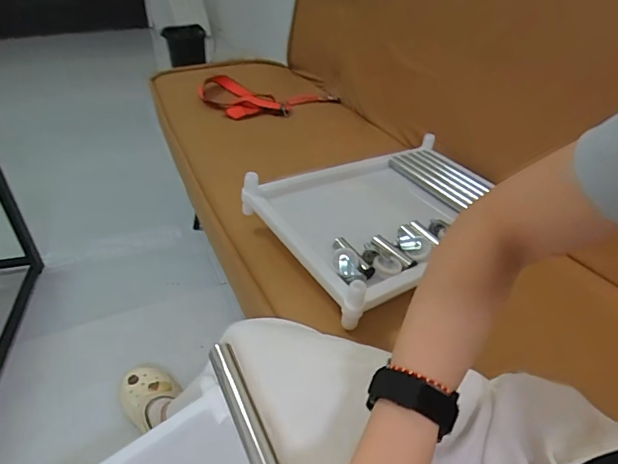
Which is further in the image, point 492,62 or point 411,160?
point 492,62

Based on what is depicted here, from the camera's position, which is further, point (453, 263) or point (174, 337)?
point (174, 337)

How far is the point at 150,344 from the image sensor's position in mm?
1018

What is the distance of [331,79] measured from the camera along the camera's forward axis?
1442 mm

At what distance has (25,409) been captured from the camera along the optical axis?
854mm

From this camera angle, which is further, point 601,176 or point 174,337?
point 174,337

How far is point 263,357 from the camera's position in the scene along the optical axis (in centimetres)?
45.6

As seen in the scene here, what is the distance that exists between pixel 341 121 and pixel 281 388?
3.180ft

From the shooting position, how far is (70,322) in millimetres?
1039

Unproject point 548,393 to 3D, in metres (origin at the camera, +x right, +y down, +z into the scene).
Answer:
(0.217, 0.146, 0.402)

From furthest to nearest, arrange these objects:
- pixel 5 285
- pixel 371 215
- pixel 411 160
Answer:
pixel 5 285, pixel 411 160, pixel 371 215

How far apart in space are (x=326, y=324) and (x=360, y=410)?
0.828 feet

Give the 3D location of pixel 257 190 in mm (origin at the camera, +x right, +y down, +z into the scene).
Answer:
(-84, -68, 723)

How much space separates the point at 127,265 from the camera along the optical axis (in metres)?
1.273

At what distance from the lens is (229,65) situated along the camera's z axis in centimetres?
143.3

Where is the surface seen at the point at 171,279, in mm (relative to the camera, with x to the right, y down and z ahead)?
(-377, 130, 1218)

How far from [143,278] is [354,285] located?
84.0 centimetres

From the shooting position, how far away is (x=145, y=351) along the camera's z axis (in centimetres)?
100.8

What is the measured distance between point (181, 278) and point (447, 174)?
75.3 cm

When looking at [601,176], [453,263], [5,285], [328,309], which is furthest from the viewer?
[5,285]

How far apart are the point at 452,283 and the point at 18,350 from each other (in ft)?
3.190

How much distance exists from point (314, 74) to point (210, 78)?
0.336m

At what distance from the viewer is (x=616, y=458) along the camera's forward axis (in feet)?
1.031
